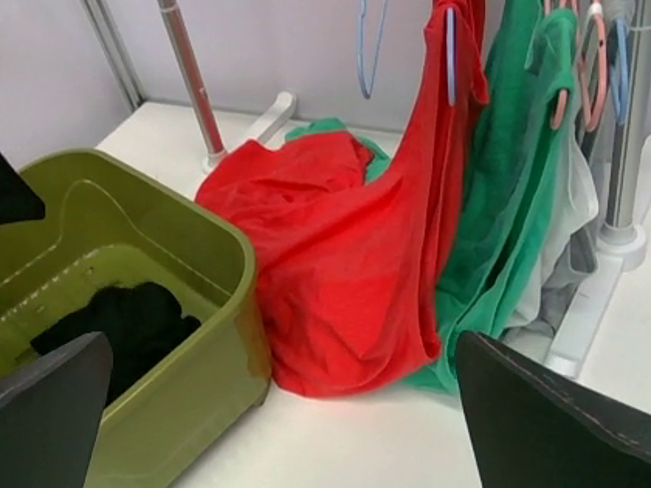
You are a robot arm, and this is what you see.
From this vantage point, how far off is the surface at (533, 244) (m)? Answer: 0.443 m.
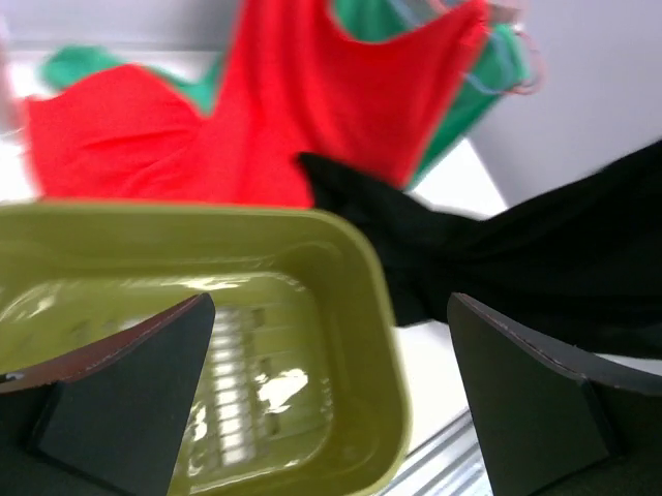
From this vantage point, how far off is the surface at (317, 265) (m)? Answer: 0.497 m.
